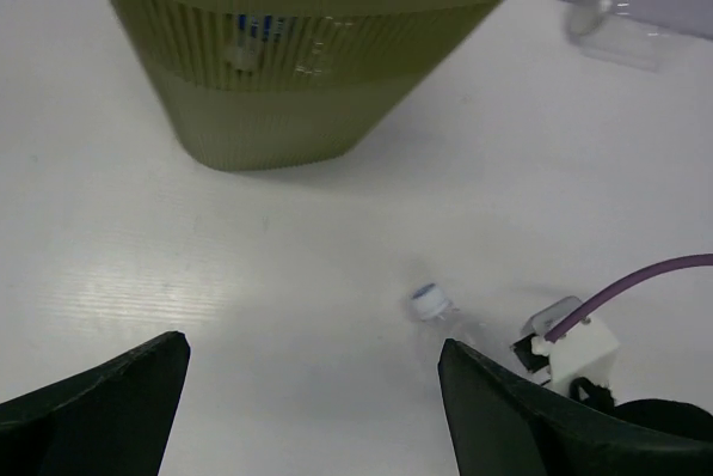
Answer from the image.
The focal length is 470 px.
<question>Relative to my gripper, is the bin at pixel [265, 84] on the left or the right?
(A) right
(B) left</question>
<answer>B</answer>
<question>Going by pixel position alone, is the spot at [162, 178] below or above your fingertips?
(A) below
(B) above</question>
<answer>B</answer>
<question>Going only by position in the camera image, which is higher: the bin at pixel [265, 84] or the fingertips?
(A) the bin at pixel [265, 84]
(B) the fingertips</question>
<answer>A</answer>
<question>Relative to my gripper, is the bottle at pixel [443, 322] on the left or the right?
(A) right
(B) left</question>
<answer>A</answer>
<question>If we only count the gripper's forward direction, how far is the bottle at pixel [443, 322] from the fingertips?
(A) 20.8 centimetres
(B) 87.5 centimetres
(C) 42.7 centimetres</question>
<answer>A</answer>
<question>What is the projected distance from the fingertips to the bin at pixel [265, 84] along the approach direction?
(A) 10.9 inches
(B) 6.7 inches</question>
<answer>B</answer>
